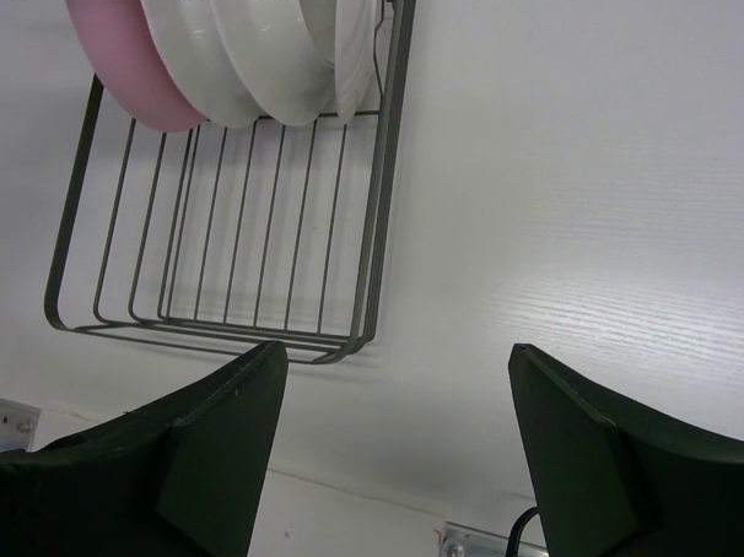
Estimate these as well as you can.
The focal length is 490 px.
Q1. How far is the fingertip position from the white plate @ (178, 11)? Measure in cm. Reply in plain English.
A1. 28.9 centimetres from the fingertips.

Q2. How deep is the rack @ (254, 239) relative to the fingertips, in the gripper's pointing direction? Measure in cm. Reply in plain English.
A2. Around 23.8 centimetres to go.

Q3. How far does the rack sit to either side of the jaws? Measure in cm. Reply in plain English.
A3. Probably 12.9 centimetres to the left.

Q4. How far to the side of the end effector does the pink plate @ (104, 9) lie? Measure in cm. Reply in plain English.
A4. I'd say 18.4 centimetres to the left.

Q5. With 54 centimetres more along my pointing direction, would I still be short of the pink plate @ (104, 9)? (yes/no)
A5. no

